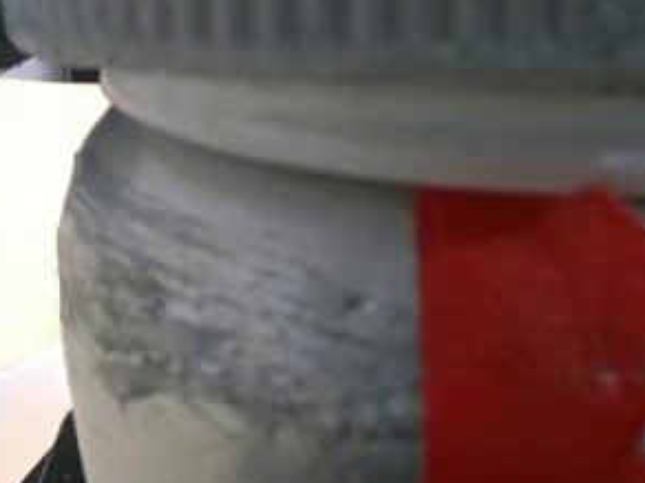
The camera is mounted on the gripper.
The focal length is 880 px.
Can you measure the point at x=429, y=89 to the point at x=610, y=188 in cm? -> About 1.3 centimeters.
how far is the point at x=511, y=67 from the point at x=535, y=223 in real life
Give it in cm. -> Straight line: 1.0 centimeters.
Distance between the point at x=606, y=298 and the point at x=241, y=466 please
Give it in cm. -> Somewhere around 2.6 centimeters.
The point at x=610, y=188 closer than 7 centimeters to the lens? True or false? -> True
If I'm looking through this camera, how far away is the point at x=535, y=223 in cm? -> 5.4 centimeters.
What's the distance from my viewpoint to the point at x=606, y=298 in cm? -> Around 5.4 centimeters.
